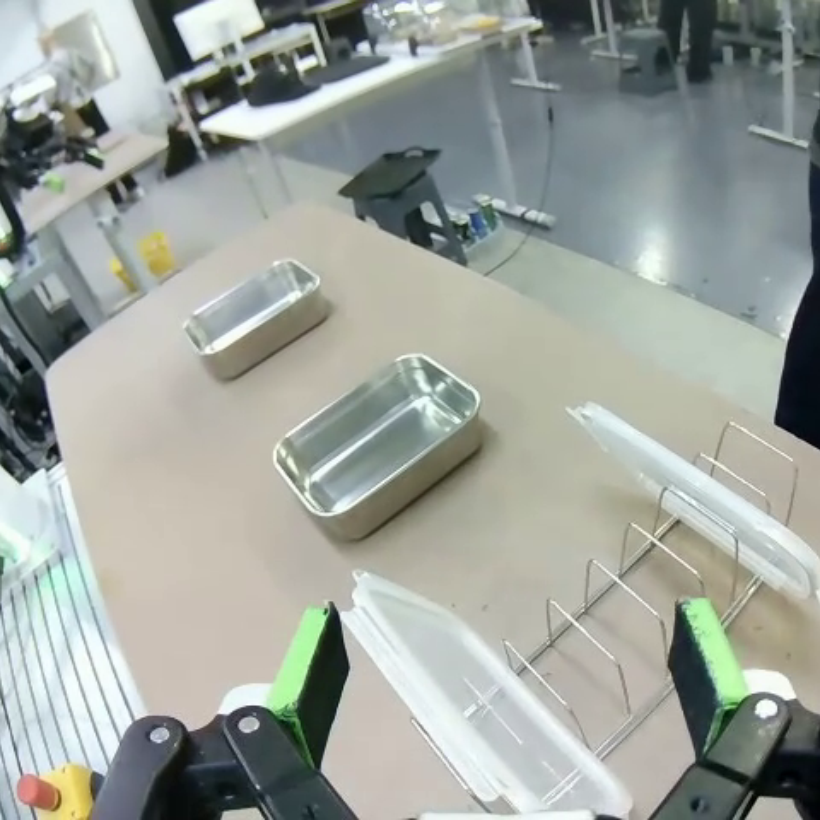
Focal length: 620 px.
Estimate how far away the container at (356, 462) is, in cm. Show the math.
Actual span ≈ 19.4 cm
Opposite edges: (303, 502), (465, 382)
Apparent span = √((465 - 303)² + (502 - 382)²) = 202 px
Depth = focal length × actual span / apparent span = 620 × 19.4 / 202 = 59.5 cm
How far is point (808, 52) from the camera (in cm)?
362.9
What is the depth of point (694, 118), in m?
3.180
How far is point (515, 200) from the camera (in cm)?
261.9
